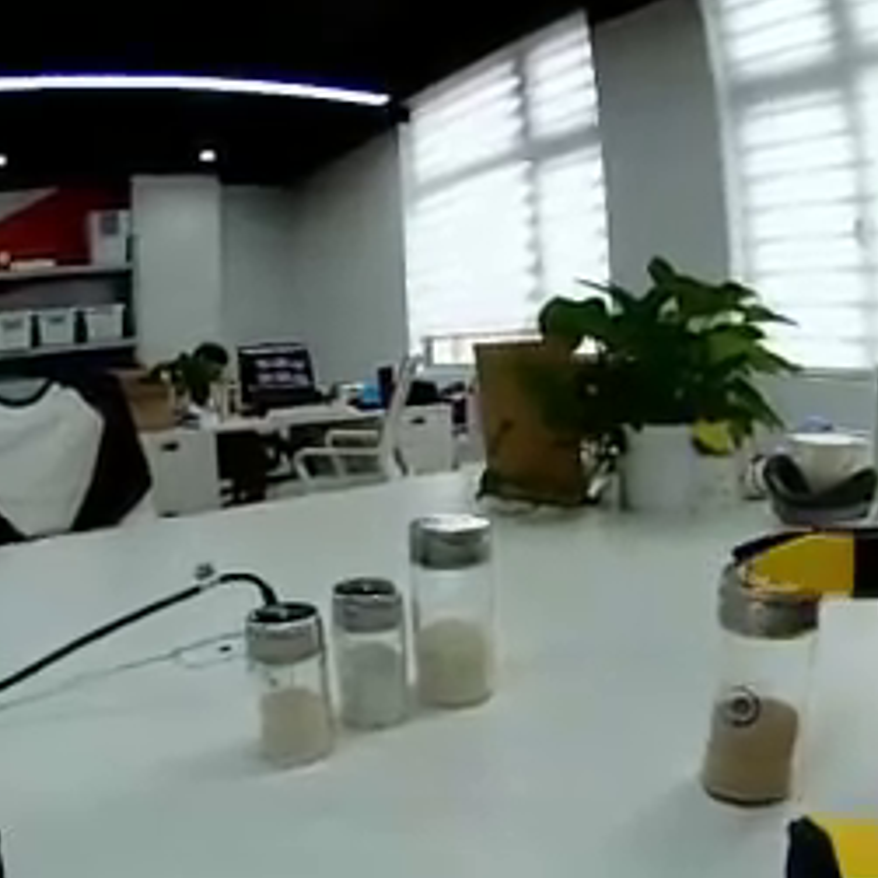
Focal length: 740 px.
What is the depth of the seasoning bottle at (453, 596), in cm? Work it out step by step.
Real span ~ 12.6 cm
Edge pixels: (450, 515), (458, 704)
Apparent span = sqrt((458 - 450)**2 + (704 - 515)**2) = 189 px
Distance = focal length * real span / apparent span = 740 * 12.6 / 189 = 49.3 cm
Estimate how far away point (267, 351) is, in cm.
346.0
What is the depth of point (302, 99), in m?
4.482
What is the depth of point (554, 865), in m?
0.309
